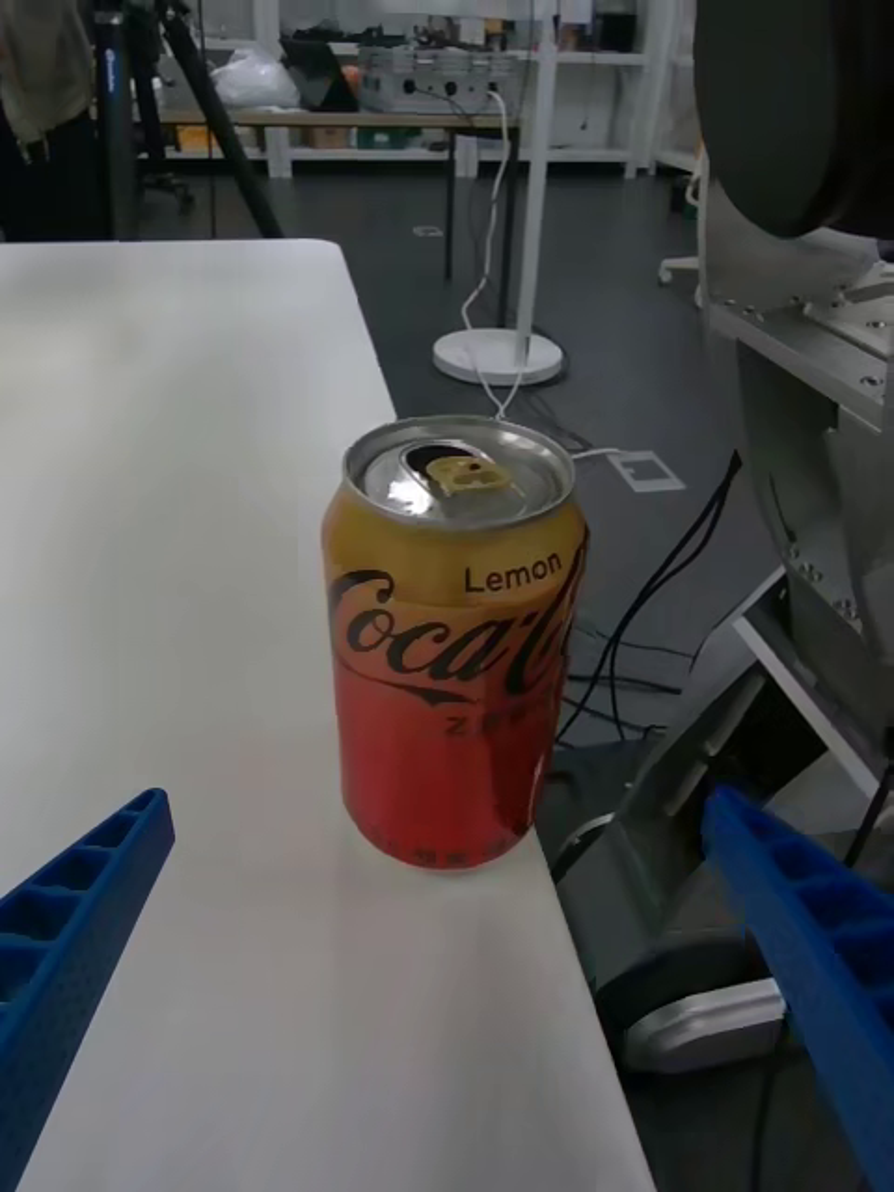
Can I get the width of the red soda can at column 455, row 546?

57 mm

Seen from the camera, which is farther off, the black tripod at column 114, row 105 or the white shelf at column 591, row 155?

The white shelf

